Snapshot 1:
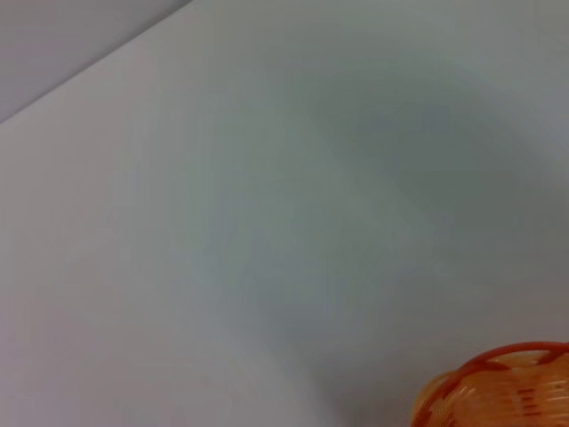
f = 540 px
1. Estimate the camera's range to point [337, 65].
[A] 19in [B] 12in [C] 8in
[B]
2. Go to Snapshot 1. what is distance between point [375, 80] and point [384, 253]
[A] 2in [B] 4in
[B]
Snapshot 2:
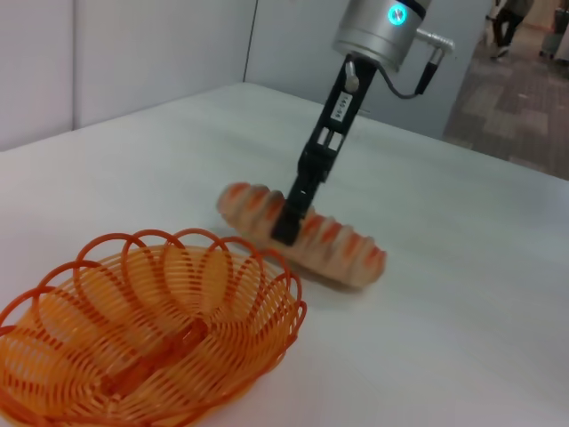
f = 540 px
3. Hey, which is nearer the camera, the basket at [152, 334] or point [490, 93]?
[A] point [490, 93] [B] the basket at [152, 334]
[B]
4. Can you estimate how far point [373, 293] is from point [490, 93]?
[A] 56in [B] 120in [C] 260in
[B]
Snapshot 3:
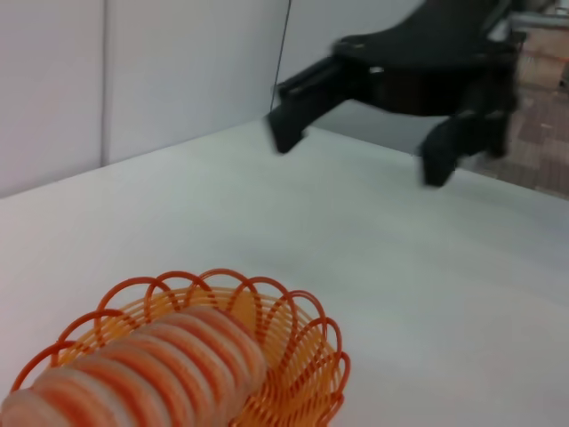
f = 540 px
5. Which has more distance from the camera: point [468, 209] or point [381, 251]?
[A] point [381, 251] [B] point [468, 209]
[B]
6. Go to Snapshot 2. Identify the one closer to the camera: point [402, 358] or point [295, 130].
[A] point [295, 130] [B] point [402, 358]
[B]
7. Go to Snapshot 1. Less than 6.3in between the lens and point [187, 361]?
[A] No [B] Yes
[A]
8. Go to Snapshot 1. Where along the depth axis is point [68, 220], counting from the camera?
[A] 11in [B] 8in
[A]
